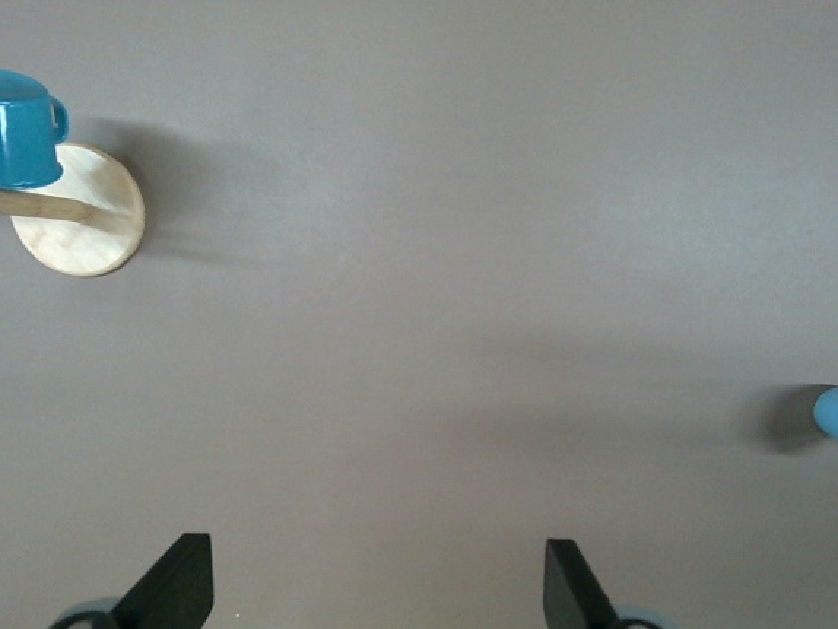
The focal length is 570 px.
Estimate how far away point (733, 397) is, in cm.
63.1
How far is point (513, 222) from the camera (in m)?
0.591
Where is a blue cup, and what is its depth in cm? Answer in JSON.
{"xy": [9, 124], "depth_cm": 41.6}
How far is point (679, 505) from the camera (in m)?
0.653
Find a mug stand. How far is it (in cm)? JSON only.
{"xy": [81, 225], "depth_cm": 56.9}
